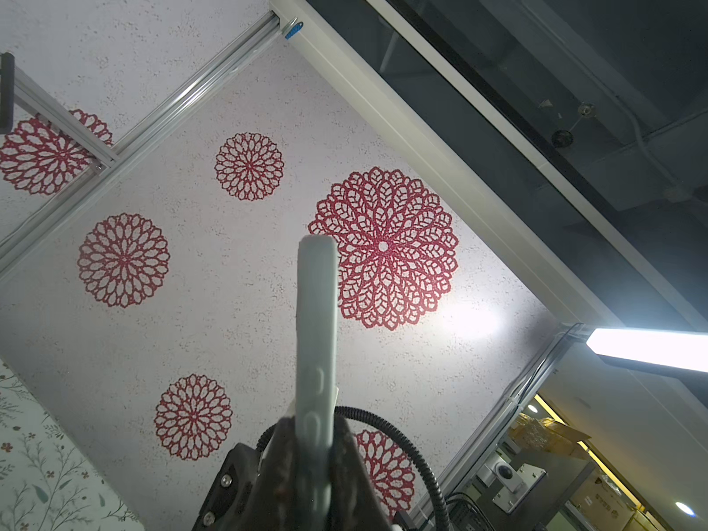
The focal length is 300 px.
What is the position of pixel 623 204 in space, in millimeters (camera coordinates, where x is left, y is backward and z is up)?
(-1557, -2003, 338)

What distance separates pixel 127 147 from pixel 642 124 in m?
2.601

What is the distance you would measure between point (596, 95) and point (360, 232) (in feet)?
6.802

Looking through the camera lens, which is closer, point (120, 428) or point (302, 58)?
point (120, 428)

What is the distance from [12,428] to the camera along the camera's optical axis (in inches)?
16.97

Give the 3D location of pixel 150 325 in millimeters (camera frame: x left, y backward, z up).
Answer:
(472, -628, -130)

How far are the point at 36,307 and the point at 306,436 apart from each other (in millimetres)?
867

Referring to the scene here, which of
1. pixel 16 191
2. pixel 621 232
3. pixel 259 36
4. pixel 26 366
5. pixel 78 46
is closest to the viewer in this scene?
pixel 78 46

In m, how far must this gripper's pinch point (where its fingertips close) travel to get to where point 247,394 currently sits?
0.653

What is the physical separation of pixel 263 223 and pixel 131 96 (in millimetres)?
373

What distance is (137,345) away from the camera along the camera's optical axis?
0.618 m

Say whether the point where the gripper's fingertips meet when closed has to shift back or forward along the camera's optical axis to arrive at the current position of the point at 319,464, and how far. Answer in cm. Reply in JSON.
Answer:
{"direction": "back", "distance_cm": 1.7}

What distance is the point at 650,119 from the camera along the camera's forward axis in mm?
1946

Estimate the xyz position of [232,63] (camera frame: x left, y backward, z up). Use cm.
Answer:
(30.9, -71.4, 47.9)

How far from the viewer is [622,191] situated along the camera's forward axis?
2.010 m

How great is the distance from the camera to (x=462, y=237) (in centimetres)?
80.9

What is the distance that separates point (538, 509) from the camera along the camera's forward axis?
1.982ft

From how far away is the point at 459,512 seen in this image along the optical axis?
71.1 centimetres

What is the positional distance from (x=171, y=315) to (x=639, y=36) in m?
2.670

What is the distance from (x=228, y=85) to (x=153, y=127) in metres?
0.210

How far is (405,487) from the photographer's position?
71.2 cm

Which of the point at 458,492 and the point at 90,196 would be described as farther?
the point at 458,492

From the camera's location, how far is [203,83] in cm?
68.7

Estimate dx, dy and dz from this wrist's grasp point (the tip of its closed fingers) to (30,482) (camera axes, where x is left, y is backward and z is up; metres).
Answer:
(0.500, -0.311, -0.276)

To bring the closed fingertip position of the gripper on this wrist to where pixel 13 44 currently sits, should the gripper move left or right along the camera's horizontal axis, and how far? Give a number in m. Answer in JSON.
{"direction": "left", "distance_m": 0.479}

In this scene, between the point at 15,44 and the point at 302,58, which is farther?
the point at 302,58

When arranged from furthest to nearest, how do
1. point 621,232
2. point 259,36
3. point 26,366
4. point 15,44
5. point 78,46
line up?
point 621,232
point 259,36
point 26,366
point 78,46
point 15,44
